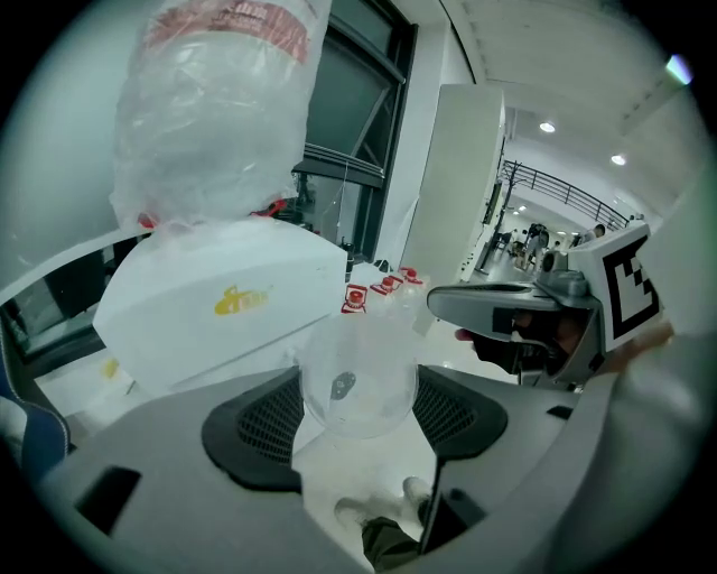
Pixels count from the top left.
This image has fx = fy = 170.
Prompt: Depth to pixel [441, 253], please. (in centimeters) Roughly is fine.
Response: 105 cm.

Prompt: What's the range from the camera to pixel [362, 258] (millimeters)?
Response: 1426 mm.

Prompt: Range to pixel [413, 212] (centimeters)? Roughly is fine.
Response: 110 cm.

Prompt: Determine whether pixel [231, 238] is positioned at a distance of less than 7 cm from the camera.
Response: Nope.

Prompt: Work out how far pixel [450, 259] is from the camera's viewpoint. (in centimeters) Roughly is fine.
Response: 102 cm.

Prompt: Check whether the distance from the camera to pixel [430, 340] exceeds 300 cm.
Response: Nope.

